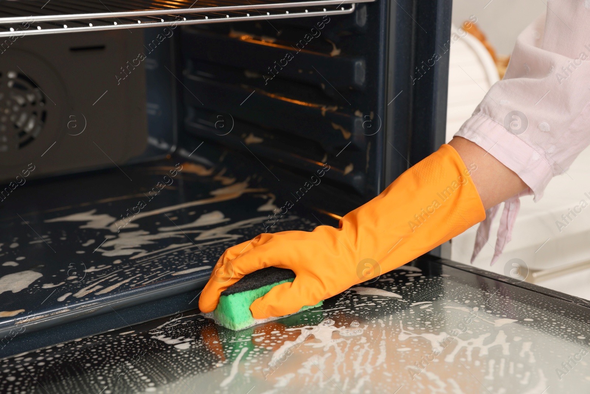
- what is distance between the shirt cuff at column 509, row 151 and the green sponge at column 247, row 294
[mm]
- 269 millimetres
